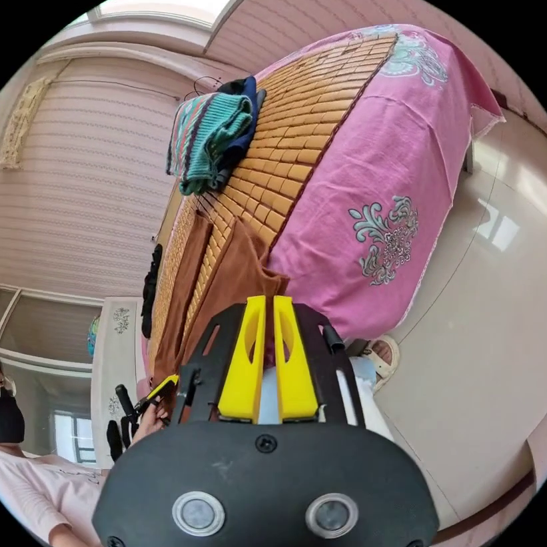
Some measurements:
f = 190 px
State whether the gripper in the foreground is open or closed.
The gripper is nearly closed, with only a narrow gap between its fingers.

How far into the scene is the surface at (333, 309), counting from the camera?
roughly 209 millimetres

Camera-to-surface at (235, 181) range?
roughly 367 millimetres

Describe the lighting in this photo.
Bright indoor daylight

is the pink sheet located at (373, 191) closer than 300 millimetres to the camera
Reply YES or NO.
YES

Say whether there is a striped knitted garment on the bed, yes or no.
Yes, there is

which one is more distant the surface at (246, 216) or the surface at (404, 386)
the surface at (404, 386)

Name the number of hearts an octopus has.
Three

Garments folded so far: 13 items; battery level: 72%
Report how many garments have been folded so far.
13 items

